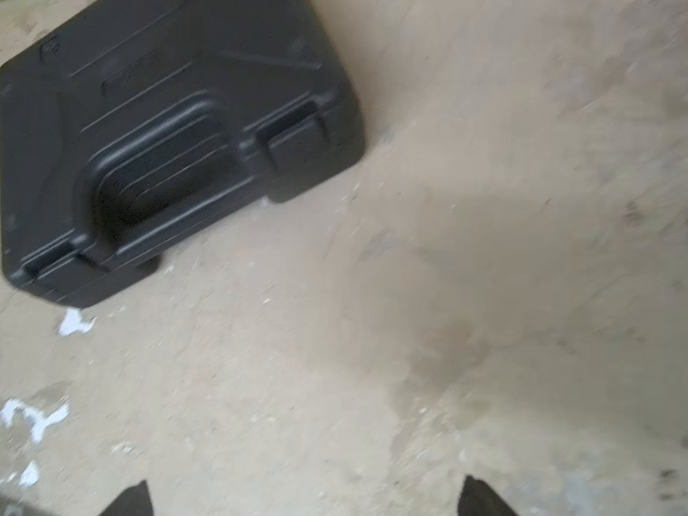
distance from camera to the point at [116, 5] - 10.7 in.
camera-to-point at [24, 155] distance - 9.6 in.
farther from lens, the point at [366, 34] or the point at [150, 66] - The point at [366, 34].
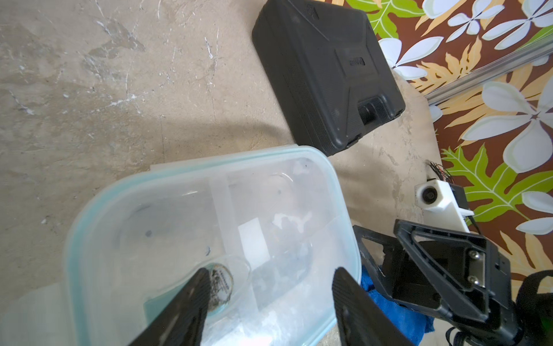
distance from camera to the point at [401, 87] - 20.9 in.
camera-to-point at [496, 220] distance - 20.4 in.
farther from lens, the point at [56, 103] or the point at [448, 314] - The point at [448, 314].
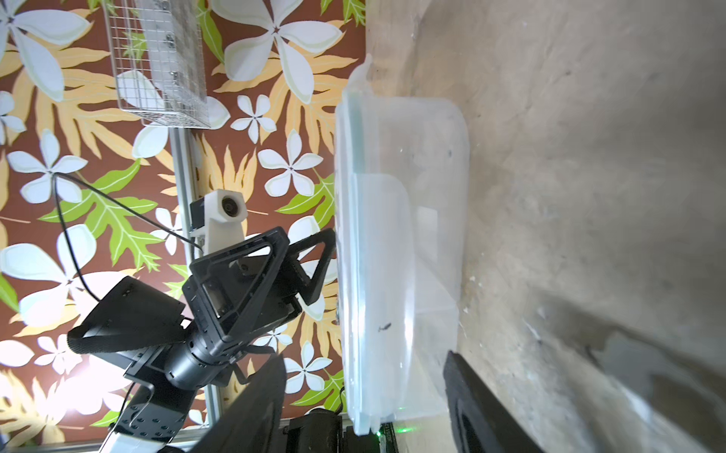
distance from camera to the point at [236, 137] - 22.8 in.
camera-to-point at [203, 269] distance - 7.8 in.
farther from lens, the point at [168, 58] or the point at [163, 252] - The point at [163, 252].
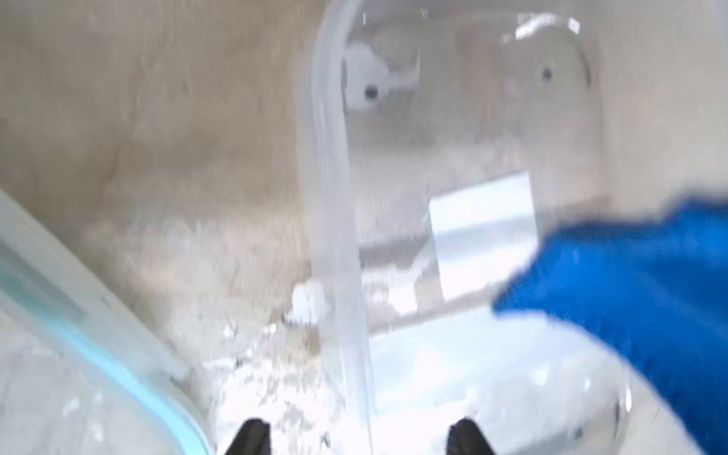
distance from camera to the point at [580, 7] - 8.1 in.
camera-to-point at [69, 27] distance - 5.7 in.
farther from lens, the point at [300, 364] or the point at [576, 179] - The point at [576, 179].
